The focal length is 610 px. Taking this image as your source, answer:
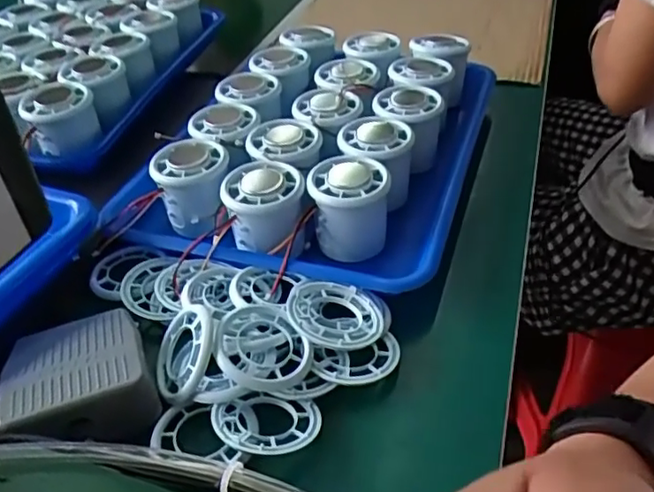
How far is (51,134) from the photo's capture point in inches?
18.78

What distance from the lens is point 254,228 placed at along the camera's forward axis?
0.405m

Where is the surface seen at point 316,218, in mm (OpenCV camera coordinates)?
(-7, -19, 421)

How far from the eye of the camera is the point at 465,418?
34.1 centimetres

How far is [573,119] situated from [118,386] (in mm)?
961

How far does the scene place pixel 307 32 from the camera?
59.5 cm

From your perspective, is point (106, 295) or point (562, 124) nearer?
point (106, 295)

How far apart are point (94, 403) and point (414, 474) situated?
0.169 metres

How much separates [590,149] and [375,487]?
0.868 m

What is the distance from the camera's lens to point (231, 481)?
258 mm

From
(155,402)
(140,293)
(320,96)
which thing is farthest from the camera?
(320,96)

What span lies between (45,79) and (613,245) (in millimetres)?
628

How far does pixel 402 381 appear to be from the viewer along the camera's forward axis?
1.154 ft

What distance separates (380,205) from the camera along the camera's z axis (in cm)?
41.2

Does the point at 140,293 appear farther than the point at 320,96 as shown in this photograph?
No

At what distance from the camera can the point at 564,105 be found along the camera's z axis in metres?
1.110

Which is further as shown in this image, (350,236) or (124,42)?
(124,42)

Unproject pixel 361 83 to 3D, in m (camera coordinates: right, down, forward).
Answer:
(0.030, -0.138, 0.516)

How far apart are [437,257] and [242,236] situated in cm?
13.5

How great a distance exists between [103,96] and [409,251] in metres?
0.288

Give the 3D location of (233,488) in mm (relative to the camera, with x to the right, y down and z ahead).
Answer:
(-40, 102, 257)

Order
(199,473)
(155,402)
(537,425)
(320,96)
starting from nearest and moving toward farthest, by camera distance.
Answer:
(199,473) < (155,402) < (320,96) < (537,425)

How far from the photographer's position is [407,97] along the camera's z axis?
1.601 ft
